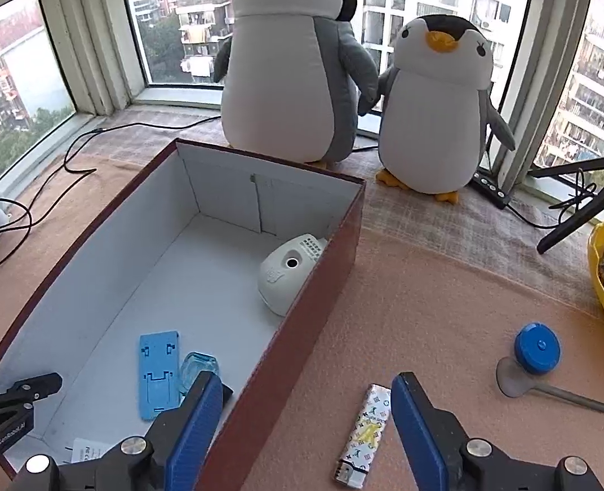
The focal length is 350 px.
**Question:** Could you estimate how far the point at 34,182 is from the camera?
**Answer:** Around 47.5 centimeters.

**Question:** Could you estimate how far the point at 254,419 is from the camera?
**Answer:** Around 18.4 centimeters.

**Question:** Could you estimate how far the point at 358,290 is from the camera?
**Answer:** Around 31.9 centimeters.

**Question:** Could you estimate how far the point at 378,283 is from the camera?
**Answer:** Around 32.3 centimeters.

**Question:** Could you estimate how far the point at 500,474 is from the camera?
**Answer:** Around 5.6 centimeters.

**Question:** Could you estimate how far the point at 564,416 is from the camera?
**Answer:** Around 22.1 centimeters.

